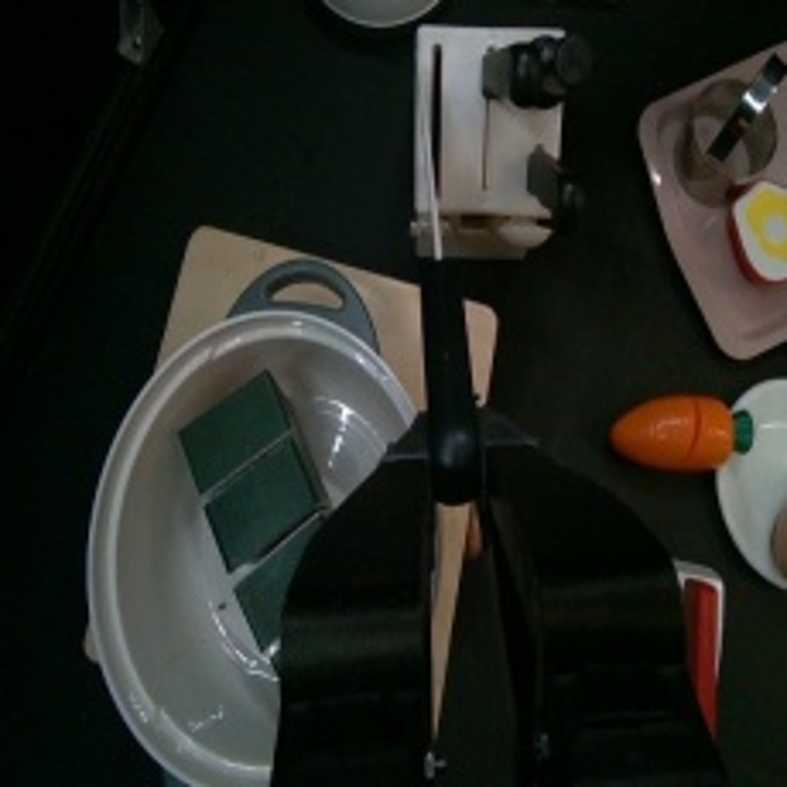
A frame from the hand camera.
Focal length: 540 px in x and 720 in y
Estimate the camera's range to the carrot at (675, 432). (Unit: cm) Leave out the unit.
31

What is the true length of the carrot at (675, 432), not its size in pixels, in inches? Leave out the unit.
3

